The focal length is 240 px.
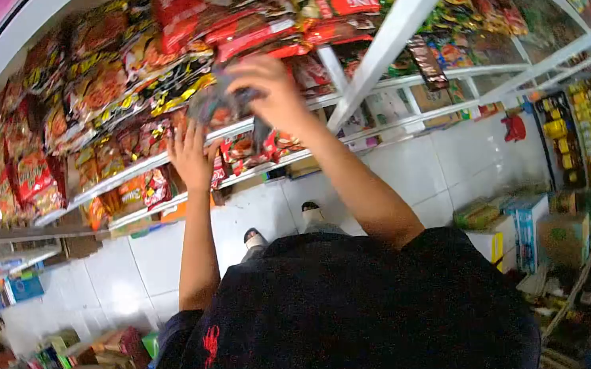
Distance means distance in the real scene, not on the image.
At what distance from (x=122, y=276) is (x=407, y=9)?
5.620 feet

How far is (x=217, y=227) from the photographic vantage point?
1251 millimetres

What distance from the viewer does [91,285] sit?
110.9cm

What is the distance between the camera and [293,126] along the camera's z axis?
0.305m

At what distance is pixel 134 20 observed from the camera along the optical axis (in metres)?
0.286

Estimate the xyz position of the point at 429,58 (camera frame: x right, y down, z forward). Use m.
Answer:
(0.311, -0.291, 0.444)

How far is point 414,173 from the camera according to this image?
1430 mm

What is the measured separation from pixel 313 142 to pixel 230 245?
1.077 metres

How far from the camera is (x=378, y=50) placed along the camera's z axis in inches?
10.21

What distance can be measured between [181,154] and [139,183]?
45.6 centimetres

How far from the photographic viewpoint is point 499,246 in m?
0.846

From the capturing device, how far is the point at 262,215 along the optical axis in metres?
1.251

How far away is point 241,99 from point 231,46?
13.1 cm

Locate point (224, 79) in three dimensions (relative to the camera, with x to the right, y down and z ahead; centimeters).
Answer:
(-8.7, -13.1, 27.3)

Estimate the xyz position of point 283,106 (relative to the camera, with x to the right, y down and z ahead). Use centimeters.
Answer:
(-1.5, -9.8, 29.3)

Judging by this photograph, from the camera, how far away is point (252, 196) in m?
1.249
